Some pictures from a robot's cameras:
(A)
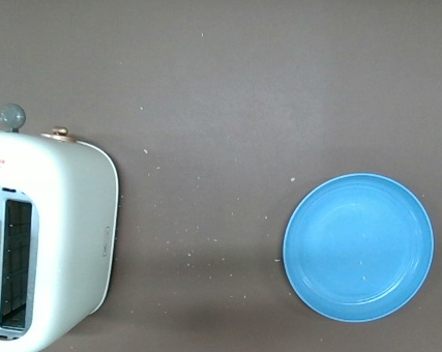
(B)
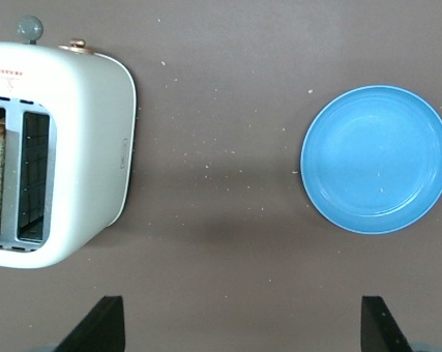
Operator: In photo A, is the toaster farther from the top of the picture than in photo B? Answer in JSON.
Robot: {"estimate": "yes"}
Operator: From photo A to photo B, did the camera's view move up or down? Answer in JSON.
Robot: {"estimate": "down"}
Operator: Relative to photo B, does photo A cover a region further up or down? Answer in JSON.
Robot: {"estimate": "up"}
